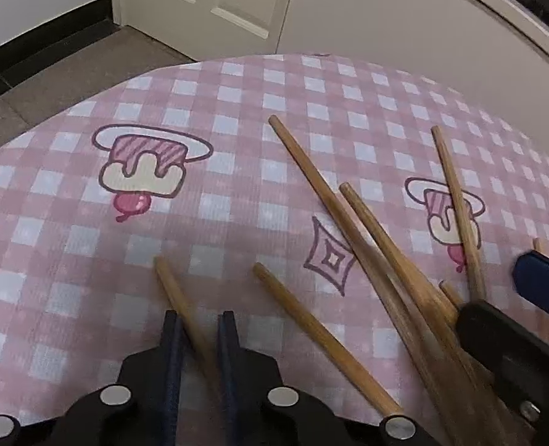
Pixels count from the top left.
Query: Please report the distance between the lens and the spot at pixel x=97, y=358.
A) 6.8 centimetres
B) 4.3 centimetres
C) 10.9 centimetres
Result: C) 10.9 centimetres
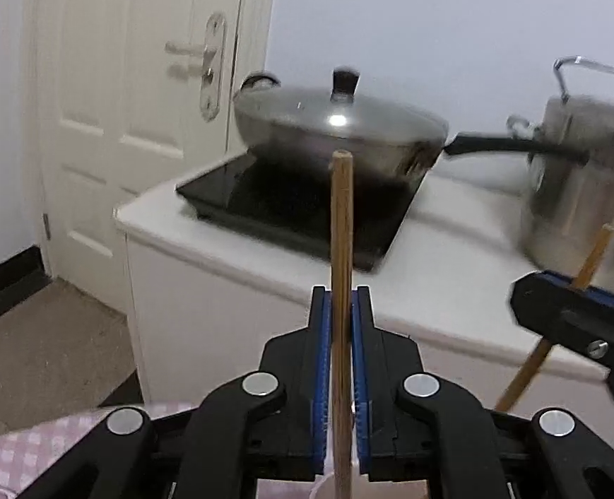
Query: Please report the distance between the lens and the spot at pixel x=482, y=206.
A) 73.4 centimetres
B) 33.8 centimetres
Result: A) 73.4 centimetres
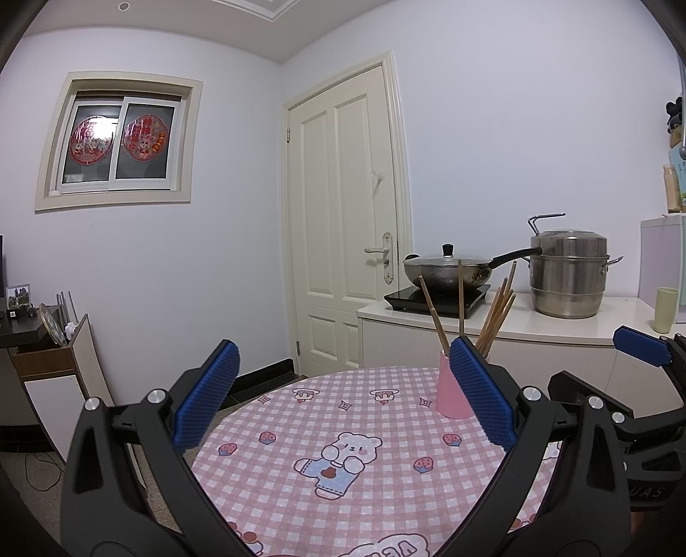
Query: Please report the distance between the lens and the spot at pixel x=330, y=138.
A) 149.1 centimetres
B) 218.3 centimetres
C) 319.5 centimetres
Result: A) 149.1 centimetres
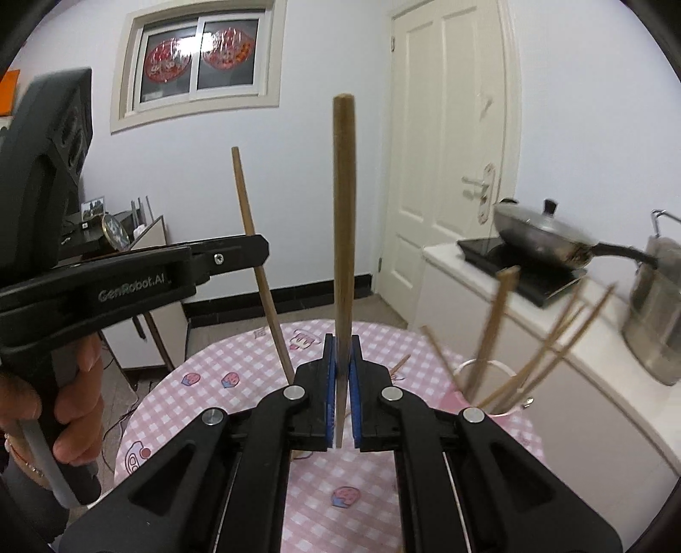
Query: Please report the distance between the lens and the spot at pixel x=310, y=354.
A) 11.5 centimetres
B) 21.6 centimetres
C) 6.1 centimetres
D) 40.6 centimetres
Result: D) 40.6 centimetres
